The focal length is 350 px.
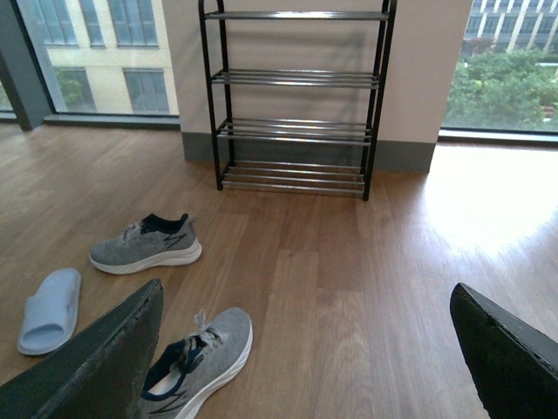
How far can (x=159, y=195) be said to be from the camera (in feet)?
3.712

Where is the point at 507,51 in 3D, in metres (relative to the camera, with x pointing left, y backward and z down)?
(-0.976, -1.468, -0.694)

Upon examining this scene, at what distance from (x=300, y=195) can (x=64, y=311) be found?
0.717m

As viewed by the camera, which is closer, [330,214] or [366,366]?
[366,366]

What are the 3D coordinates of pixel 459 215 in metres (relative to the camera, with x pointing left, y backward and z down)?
(-0.550, -1.051, 0.004)

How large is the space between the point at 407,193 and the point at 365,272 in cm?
45.3

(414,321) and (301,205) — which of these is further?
(301,205)

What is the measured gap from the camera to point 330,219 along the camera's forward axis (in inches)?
40.43

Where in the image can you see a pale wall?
(418, 70)

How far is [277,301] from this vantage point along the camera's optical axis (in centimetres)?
75.5

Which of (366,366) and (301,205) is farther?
(301,205)

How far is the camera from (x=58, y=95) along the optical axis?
1850mm

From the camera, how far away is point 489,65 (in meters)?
1.502

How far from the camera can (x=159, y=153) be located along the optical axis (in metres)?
1.433

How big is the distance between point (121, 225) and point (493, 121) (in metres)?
1.637

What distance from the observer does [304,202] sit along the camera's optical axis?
110.7cm

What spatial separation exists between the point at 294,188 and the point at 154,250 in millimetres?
515

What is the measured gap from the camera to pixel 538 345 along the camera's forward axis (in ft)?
0.235
